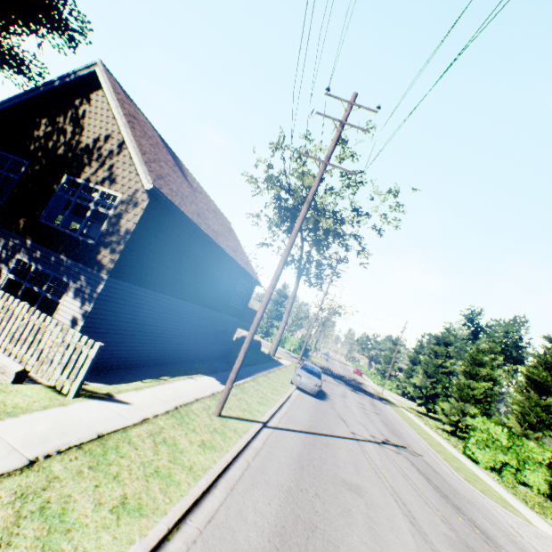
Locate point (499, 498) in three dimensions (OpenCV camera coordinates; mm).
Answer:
(10126, 10034, 12810)

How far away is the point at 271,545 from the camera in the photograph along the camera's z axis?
4.61 meters

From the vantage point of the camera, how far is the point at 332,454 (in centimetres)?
968

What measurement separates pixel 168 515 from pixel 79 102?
15057 mm

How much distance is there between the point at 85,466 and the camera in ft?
14.6

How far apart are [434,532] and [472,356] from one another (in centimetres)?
2836

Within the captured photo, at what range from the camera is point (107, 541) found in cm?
344

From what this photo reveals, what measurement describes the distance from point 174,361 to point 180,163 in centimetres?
1179

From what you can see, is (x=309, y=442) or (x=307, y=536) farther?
(x=309, y=442)

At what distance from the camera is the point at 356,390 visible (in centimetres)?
3305

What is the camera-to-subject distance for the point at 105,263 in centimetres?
991

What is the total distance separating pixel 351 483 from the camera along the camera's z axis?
26.4 feet

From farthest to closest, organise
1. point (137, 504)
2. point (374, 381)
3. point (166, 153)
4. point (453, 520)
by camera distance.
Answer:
point (374, 381), point (166, 153), point (453, 520), point (137, 504)

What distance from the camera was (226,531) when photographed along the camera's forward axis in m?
4.50

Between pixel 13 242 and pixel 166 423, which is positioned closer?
pixel 166 423

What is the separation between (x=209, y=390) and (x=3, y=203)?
36.4 feet

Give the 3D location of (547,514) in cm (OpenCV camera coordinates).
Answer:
(1331, 1164, 1384)

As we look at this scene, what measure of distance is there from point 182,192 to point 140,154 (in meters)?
3.54

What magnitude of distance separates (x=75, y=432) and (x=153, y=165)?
9.39 m

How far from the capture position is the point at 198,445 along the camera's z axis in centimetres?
643

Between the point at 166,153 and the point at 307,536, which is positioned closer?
the point at 307,536

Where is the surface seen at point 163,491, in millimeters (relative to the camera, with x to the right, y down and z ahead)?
(-1815, 3468, 4628)

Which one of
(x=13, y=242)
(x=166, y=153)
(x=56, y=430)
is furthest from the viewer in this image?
(x=166, y=153)
